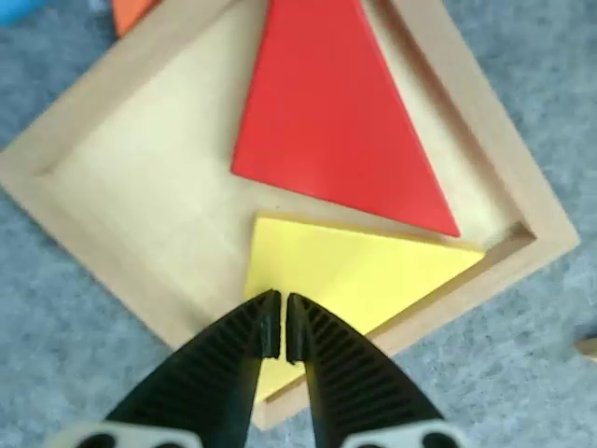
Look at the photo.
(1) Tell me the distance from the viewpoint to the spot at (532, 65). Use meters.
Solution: 0.118 m
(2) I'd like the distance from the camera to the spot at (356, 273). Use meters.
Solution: 0.129 m
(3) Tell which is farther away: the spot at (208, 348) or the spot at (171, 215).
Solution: the spot at (171, 215)
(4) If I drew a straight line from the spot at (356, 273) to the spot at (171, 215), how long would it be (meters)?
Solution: 0.060 m
